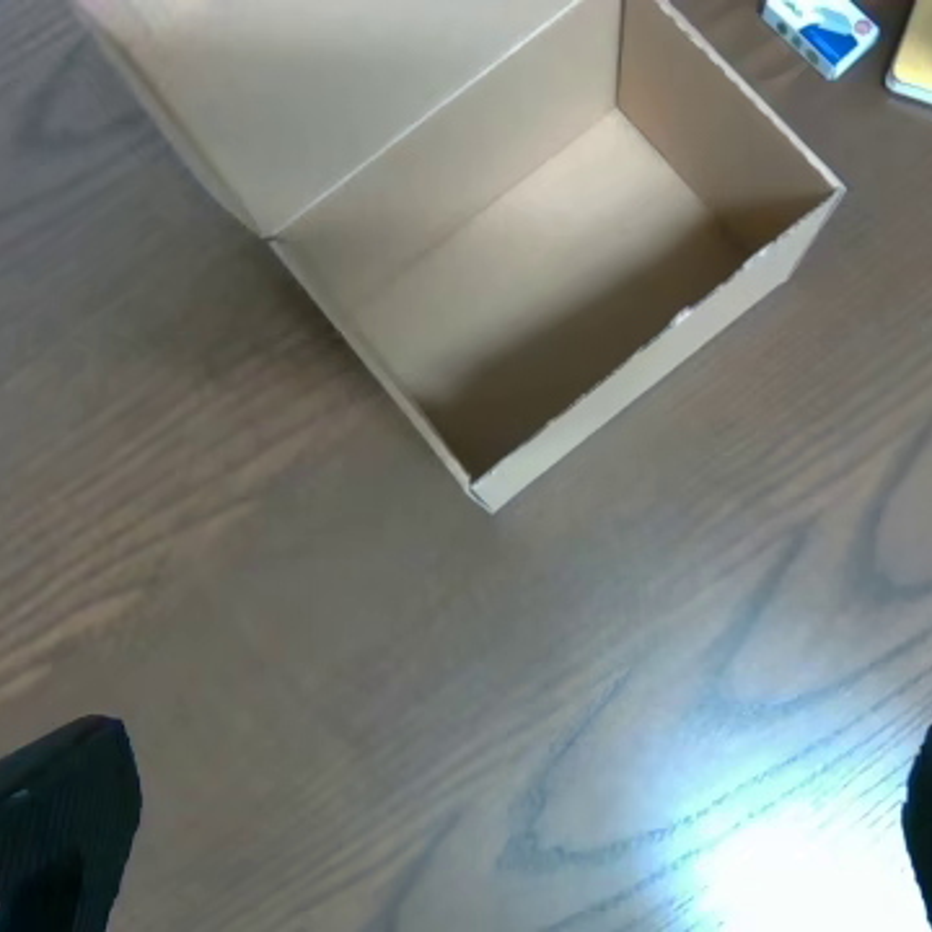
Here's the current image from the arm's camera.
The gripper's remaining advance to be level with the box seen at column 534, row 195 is 39.1 centimetres.
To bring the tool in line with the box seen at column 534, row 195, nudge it right.
